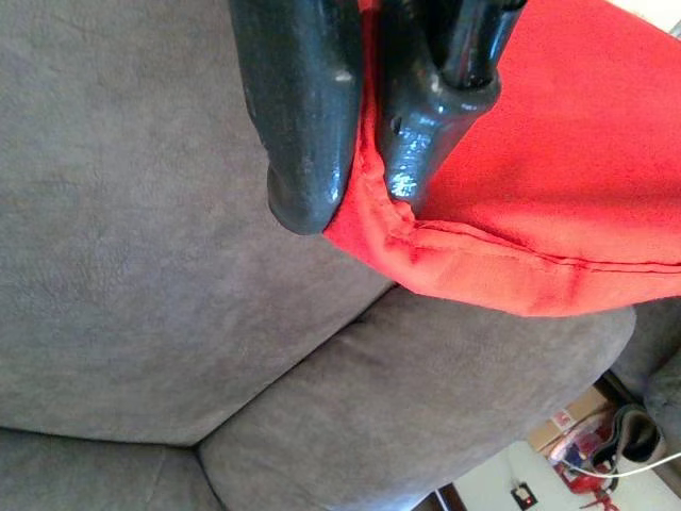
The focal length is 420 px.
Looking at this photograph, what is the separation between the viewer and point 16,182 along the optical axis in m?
0.263

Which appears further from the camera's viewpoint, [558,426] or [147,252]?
[558,426]

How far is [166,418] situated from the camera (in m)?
0.480

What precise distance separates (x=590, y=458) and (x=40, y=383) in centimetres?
116.7

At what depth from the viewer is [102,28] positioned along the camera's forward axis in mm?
239

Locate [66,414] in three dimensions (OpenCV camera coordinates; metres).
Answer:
(-0.278, 0.161, 0.417)

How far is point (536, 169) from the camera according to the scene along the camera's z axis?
11.2 cm

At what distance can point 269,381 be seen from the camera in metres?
0.508

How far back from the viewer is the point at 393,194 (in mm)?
71

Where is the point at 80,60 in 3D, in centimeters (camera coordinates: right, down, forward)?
(-15.3, -11.3, 24.1)

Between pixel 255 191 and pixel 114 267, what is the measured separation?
0.124m

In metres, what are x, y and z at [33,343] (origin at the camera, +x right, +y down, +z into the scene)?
(-0.257, 0.074, 0.345)

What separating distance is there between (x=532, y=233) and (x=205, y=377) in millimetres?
426

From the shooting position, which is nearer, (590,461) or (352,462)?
(352,462)

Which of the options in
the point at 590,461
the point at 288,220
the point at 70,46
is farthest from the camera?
the point at 590,461

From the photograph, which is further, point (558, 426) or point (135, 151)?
point (558, 426)

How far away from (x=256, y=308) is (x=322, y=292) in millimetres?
68

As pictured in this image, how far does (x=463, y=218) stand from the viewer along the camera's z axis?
94 millimetres

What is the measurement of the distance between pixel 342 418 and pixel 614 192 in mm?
428

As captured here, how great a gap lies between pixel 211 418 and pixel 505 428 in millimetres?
353

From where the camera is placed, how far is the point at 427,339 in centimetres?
44.3

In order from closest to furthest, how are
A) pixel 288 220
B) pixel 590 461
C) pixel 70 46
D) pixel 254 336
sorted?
pixel 288 220 → pixel 70 46 → pixel 254 336 → pixel 590 461

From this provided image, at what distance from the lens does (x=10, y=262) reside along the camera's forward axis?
293 millimetres
